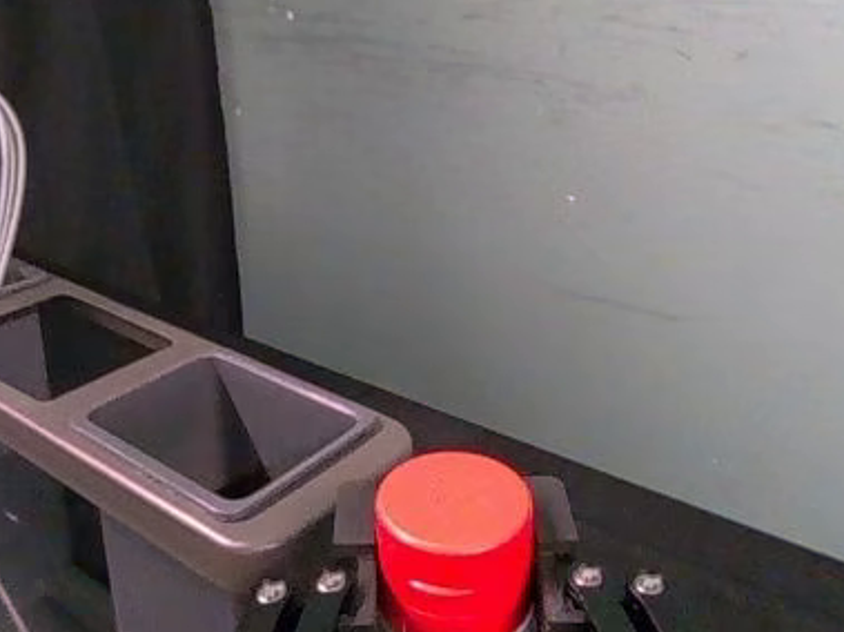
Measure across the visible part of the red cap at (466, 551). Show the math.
True size ≈ 2.6 cm
Edge pixels: (375, 551), (535, 551)
Apparent size = 535 − 375 = 160 px
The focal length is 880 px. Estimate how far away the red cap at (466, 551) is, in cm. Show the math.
Distance = focal length × true size ÷ apparent size = 880 × 2.6 ÷ 160 = 14.3 cm
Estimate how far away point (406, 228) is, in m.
0.89
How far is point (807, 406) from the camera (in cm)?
69.2
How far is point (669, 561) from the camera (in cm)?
40.1
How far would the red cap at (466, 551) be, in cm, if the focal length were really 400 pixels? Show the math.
Distance = focal length × true size ÷ apparent size = 400 × 2.6 ÷ 160 = 6.5 cm
